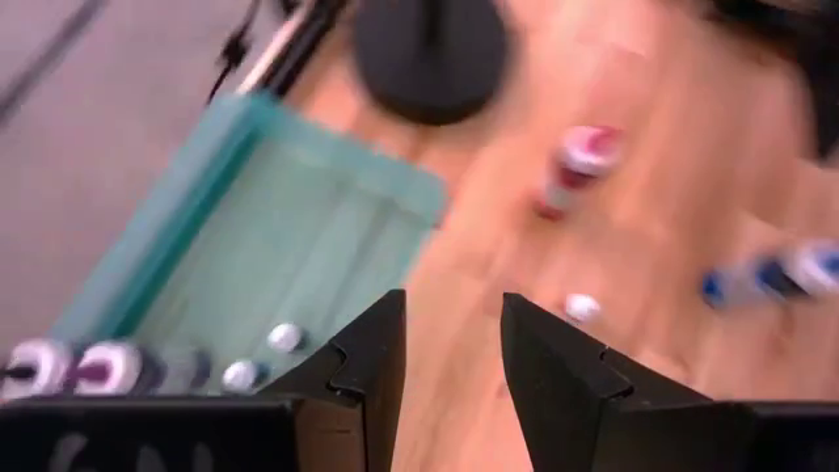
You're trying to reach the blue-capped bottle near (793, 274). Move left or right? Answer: right
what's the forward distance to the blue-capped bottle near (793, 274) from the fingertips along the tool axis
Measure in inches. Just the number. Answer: 5.5
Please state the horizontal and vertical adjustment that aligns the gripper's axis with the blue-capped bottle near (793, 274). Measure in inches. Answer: 8.6 to the right, then 2.1 down
